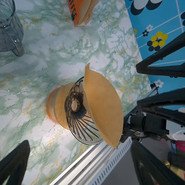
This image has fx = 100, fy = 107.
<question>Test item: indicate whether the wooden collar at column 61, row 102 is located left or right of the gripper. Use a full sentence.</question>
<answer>In the photo, the wooden collar at column 61, row 102 is found to the left of the gripper.</answer>
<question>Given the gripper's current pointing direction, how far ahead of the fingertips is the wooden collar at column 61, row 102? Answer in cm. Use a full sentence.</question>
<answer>Measured along the approach axis, the fingertips are short of the wooden collar at column 61, row 102 by 11.7 cm.</answer>
